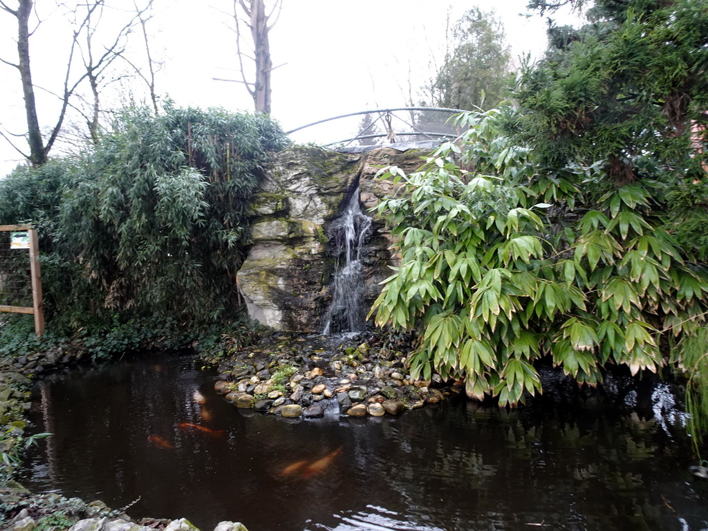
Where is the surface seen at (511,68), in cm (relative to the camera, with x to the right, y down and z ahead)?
(527, -661, 1374)

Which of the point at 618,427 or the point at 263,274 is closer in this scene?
the point at 618,427

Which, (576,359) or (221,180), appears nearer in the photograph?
(576,359)

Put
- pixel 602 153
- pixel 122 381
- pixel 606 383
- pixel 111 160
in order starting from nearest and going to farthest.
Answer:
pixel 602 153 → pixel 606 383 → pixel 122 381 → pixel 111 160

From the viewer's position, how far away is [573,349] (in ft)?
12.0

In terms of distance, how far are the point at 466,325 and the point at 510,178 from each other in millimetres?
1605

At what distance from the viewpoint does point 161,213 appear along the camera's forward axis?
620cm

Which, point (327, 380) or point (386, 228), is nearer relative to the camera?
point (327, 380)

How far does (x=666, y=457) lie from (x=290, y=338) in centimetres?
479

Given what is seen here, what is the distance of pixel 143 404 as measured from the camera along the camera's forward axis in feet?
16.3

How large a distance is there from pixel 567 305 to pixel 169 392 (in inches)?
188

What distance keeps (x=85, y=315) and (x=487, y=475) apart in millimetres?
7208

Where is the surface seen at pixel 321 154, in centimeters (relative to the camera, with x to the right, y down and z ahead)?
(-57, -196, 724)

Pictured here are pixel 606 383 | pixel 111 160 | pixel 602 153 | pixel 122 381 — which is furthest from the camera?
pixel 111 160

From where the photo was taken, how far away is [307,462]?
354cm

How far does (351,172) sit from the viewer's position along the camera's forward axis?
727 cm

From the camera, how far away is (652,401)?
4309mm

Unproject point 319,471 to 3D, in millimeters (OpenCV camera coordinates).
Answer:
(-285, 1714, 3420)

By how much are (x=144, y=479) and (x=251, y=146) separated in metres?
5.16

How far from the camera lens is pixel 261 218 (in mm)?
6965

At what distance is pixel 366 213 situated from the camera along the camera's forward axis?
705cm

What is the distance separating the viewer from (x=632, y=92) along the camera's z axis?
3361mm

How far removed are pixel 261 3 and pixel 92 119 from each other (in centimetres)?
591
